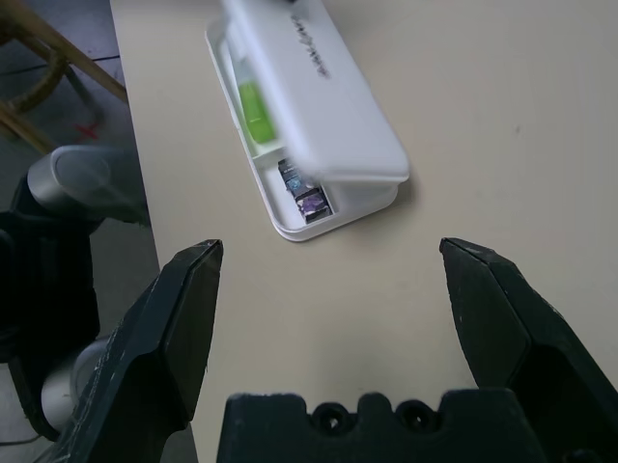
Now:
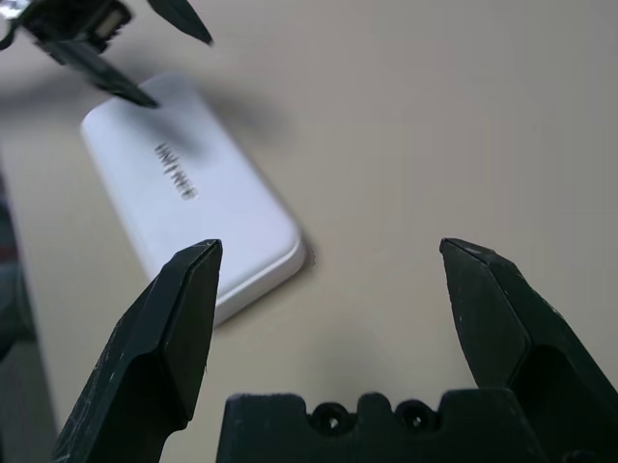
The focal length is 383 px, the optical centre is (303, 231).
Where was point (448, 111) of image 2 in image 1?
[588, 65]
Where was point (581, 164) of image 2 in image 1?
out of view
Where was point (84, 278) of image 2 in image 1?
[195, 171]
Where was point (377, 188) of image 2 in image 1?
[488, 137]
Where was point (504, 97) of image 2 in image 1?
out of view
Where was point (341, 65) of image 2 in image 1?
out of view
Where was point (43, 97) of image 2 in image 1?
out of view
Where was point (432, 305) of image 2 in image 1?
[518, 262]
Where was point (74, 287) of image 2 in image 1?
[186, 178]
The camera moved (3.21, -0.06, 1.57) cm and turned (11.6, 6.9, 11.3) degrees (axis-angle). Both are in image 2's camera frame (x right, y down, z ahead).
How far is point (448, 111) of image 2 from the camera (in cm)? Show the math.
Match in image 1: (588, 65)
Lens distortion: small
Corrected for the turn = (588, 65) rotated by (-11.6, -6.9, -11.3) degrees = (481, 118)
Shift in x = 481 - 448 = 33 px
Pixels from centre = 481 - 303 = 178 px
Depth = (focal length · move right - pixels from centre · move ahead) / shift = (383 · 3.21 - 178 · 1.57) / 33 = (1229.43 - 279.46) / 33 = 949.97 / 33 = 28.8 cm
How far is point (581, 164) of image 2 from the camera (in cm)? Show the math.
Match in image 1: out of view, so can't triangulate
Depth ≈ 24.6 cm
